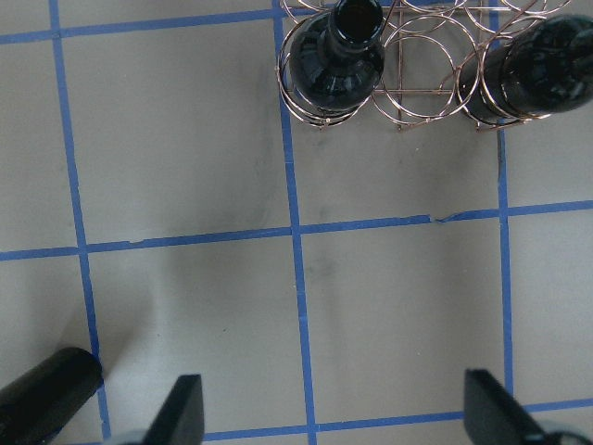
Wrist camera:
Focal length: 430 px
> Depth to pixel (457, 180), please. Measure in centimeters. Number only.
48
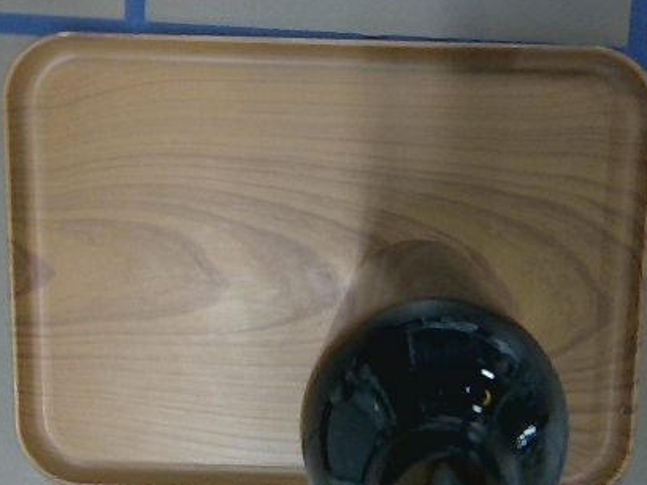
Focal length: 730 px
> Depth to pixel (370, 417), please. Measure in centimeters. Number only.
19
